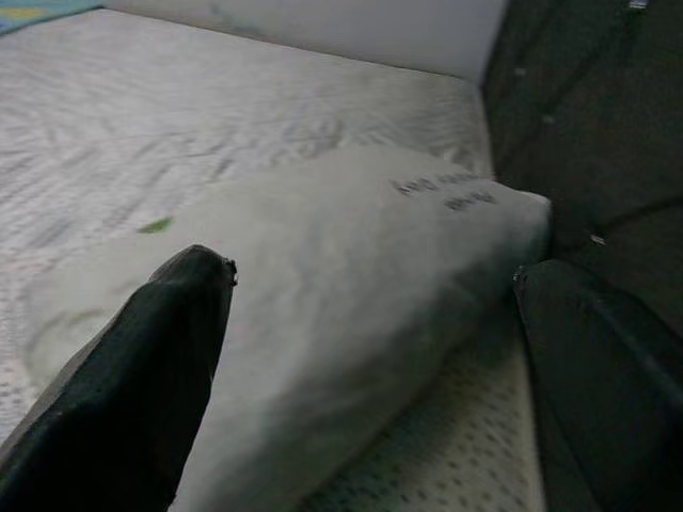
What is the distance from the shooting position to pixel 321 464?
32.6 centimetres

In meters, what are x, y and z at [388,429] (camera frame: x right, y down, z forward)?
(0.048, 0.180, 0.446)

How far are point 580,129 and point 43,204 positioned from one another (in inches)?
29.12

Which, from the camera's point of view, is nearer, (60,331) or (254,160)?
(60,331)

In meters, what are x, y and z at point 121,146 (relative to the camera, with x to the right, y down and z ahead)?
(-0.401, -0.192, 0.791)

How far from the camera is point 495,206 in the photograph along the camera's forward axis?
518mm

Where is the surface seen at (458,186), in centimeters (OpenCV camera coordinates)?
(13.7, -7.8, 51.6)

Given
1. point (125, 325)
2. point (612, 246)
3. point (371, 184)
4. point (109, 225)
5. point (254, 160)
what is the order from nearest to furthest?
point (125, 325) < point (612, 246) < point (371, 184) < point (109, 225) < point (254, 160)

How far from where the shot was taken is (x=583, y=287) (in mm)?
80

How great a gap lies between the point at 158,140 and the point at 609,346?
2.880 ft

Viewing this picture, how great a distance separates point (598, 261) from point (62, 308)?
1.580 ft

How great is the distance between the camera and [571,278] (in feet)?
0.277

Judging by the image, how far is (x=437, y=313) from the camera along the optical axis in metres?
0.408

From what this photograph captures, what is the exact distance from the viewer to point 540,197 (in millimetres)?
574

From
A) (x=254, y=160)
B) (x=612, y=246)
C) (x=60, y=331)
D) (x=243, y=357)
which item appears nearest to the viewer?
(x=243, y=357)

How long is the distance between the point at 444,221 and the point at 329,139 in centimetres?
50.5

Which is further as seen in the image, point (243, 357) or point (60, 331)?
point (60, 331)

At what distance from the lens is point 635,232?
1.202 feet

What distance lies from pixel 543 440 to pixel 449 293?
0.584 feet

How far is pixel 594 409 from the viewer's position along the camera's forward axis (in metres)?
0.074

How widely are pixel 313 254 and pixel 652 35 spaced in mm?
376

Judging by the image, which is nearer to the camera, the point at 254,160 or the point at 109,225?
the point at 109,225

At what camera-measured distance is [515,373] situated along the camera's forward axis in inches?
20.19
